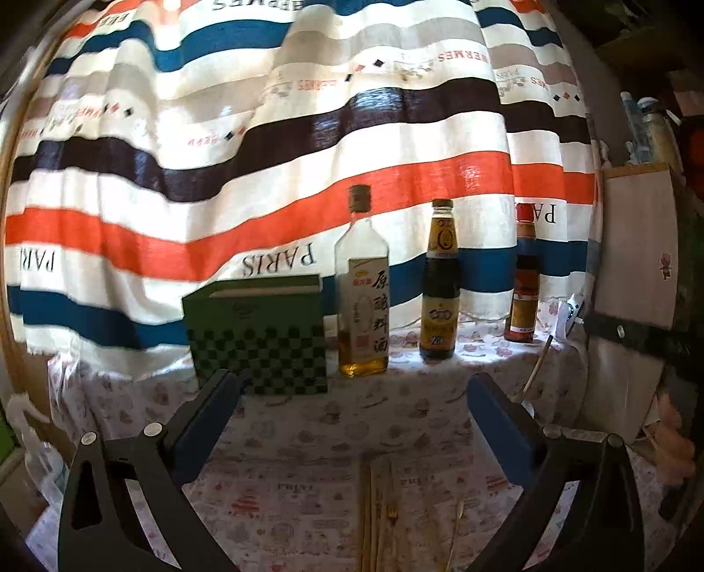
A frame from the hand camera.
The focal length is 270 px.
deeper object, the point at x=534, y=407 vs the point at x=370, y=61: the point at x=534, y=407
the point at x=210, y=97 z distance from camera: 30.7 centimeters
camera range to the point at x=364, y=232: 34.3 centimeters
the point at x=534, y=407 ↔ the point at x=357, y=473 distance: 35.8 centimeters
